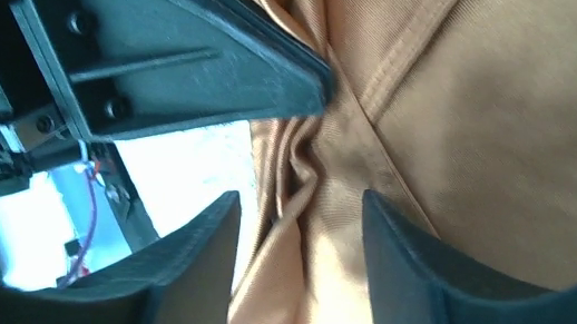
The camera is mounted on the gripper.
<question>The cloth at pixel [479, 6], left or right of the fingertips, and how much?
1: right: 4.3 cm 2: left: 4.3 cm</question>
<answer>1</answer>
